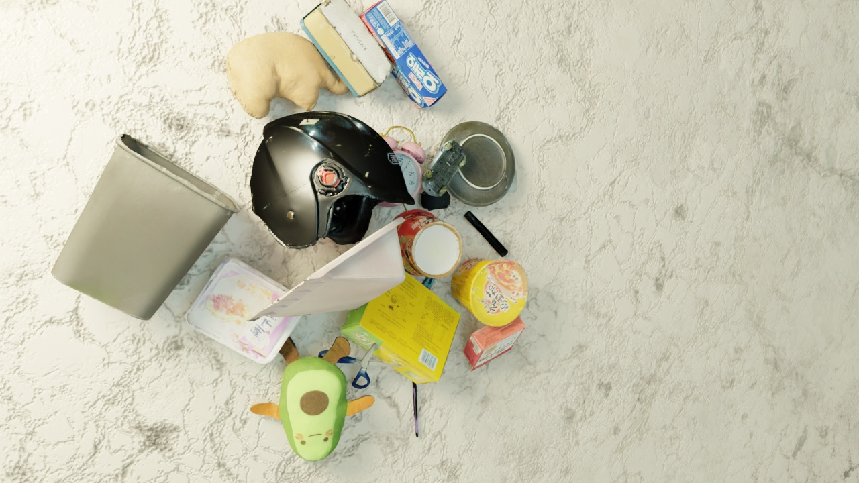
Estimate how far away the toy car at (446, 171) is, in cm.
119.2
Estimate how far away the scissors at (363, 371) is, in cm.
117.0
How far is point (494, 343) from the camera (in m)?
1.290
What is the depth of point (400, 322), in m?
1.155
